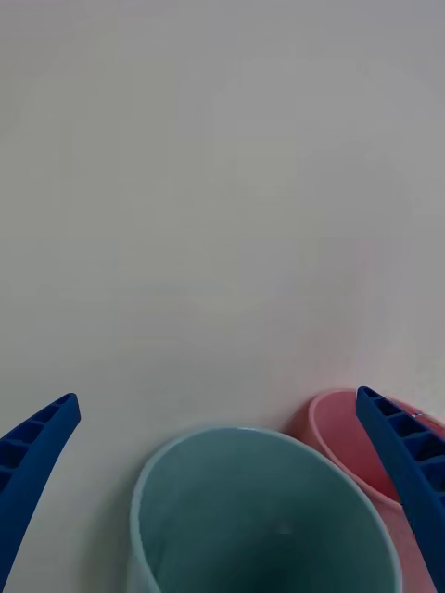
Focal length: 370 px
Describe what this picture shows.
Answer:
Two open, rounded containers, one teal and one pinkish red, sit near the bottom of a plain pale surface, with a blue gripper finger at each side.
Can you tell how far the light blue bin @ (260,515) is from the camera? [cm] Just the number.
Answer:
30.5
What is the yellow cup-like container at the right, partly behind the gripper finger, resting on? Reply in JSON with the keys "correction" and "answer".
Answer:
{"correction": "The container at the right is pinkish red, not yellow.", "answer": "It appears to rest on a plain pale surface."}
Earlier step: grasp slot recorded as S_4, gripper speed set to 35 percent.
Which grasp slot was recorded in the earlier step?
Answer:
Slot S_4
